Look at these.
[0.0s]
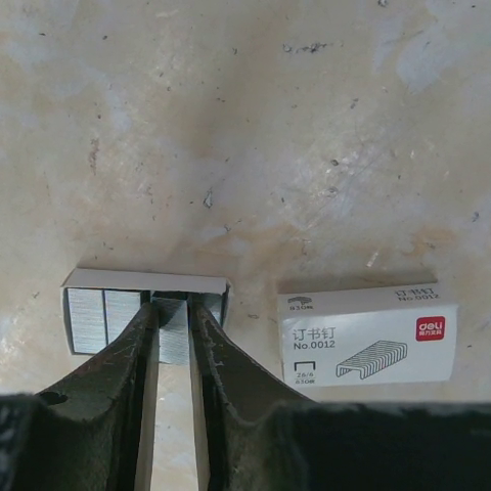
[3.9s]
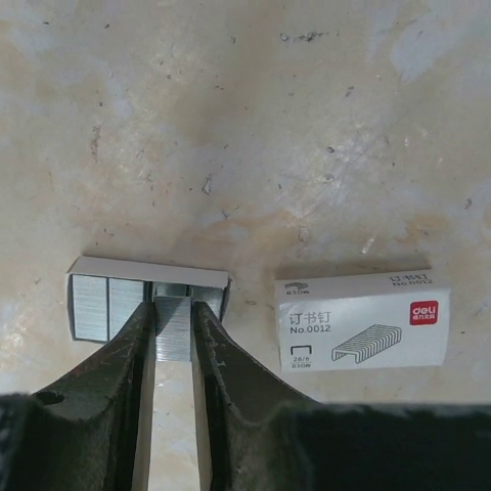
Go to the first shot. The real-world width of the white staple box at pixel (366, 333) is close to 3.2 centimetres.
